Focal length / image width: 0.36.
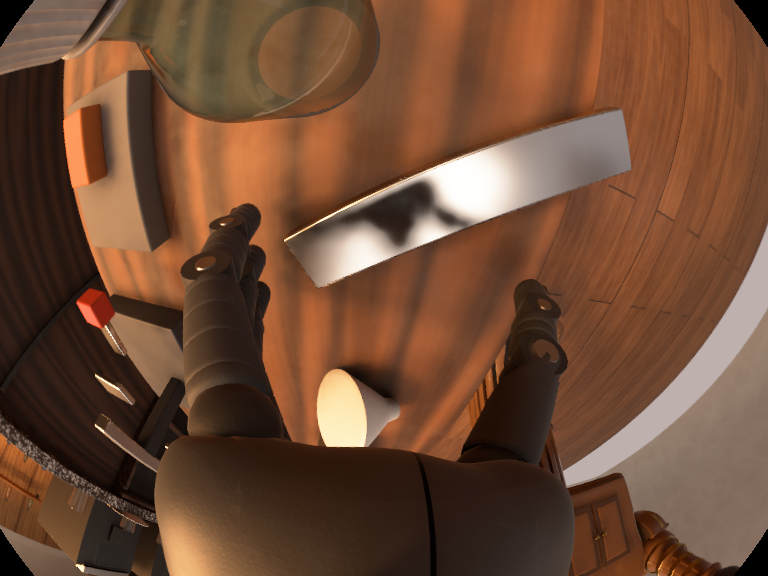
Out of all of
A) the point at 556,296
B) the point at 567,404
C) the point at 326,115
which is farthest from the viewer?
the point at 567,404

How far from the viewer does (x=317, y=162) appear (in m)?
0.125

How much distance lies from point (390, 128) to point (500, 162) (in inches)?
2.12

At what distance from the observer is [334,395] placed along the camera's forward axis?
0.205 meters

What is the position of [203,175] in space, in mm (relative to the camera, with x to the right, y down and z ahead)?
(-107, -67, 127)

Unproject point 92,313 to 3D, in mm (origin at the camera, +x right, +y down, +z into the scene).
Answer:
(-197, 17, 108)

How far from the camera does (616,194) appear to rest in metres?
0.739

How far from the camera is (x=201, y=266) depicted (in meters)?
0.068

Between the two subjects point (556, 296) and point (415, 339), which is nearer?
point (415, 339)

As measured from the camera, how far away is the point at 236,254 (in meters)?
0.084

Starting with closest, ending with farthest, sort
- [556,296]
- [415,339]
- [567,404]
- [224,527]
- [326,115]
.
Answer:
[224,527], [326,115], [415,339], [556,296], [567,404]

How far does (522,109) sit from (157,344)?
1.055 feet

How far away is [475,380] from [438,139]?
0.192 meters

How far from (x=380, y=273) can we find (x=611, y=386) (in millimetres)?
2302

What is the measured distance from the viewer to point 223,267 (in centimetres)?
6.9

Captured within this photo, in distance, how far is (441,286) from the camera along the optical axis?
0.541ft

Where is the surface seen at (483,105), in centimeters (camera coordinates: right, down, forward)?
(4.7, -8.6, 10.3)

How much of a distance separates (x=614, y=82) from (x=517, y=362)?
112.3 cm

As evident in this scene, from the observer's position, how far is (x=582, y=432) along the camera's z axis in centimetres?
195.0

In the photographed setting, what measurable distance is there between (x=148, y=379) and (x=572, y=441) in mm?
3288

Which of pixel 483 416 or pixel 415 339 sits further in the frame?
pixel 415 339

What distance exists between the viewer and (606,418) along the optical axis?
5.953ft

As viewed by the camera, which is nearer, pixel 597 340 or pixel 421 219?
pixel 421 219
